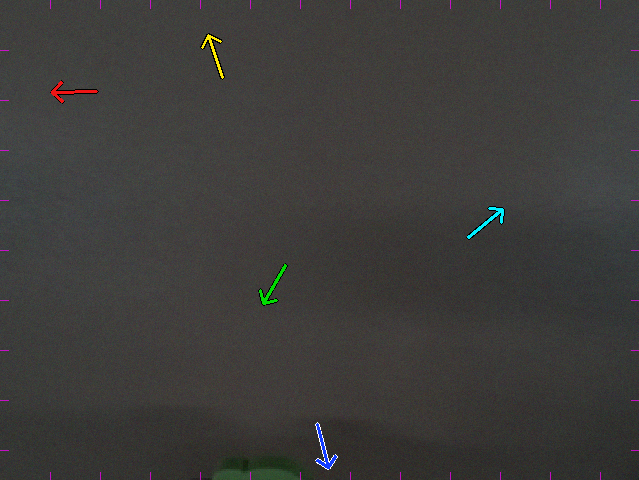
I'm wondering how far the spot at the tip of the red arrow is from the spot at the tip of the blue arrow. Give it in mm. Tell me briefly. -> My estimate is 140 mm.
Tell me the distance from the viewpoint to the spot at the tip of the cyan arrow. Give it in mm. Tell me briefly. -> It's about 196 mm away.
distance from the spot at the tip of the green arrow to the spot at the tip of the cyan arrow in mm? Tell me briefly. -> 77 mm or so.
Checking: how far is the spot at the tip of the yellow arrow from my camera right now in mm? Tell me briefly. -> Approximately 193 mm.
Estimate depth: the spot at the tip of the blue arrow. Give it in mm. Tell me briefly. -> 197 mm from the camera.
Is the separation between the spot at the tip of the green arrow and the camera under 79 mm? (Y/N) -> N
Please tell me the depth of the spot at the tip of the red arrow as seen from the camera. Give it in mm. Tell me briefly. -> Estimated at 192 mm.
